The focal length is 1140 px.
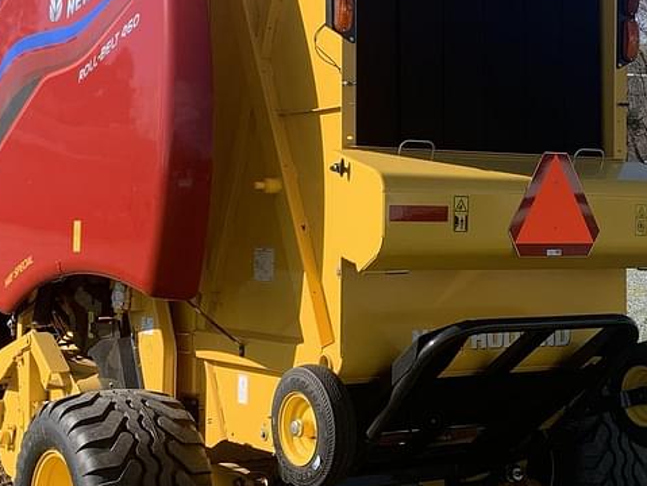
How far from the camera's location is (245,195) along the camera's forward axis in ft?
13.6

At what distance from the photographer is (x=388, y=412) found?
12.3 ft

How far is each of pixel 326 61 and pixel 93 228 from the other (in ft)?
3.84

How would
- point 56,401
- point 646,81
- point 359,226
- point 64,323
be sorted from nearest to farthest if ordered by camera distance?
point 359,226 < point 56,401 < point 64,323 < point 646,81

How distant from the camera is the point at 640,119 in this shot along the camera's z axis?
129ft

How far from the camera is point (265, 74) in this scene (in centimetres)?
396

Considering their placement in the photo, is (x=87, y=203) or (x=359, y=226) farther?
(x=87, y=203)

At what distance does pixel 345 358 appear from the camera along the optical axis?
3.73 metres

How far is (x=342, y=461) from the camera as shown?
3512 millimetres

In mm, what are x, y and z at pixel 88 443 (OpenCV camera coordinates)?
(-799, 683, 4007)

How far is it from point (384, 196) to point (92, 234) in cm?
137

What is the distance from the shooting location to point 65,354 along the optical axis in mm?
5137

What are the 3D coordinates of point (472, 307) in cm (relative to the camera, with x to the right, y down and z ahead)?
(52, 22, 397)

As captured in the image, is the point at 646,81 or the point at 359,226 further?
the point at 646,81

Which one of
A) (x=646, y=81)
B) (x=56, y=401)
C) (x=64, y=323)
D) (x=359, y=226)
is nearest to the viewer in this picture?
(x=359, y=226)

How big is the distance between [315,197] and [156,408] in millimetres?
992

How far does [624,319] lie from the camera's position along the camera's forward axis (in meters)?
4.05

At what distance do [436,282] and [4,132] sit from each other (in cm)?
230

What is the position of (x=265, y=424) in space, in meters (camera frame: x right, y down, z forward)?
(-0.20, 0.63, 4.03)

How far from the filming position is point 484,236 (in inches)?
143

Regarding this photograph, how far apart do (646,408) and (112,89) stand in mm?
2245

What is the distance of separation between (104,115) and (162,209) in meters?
0.57

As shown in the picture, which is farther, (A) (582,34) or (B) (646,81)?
(B) (646,81)
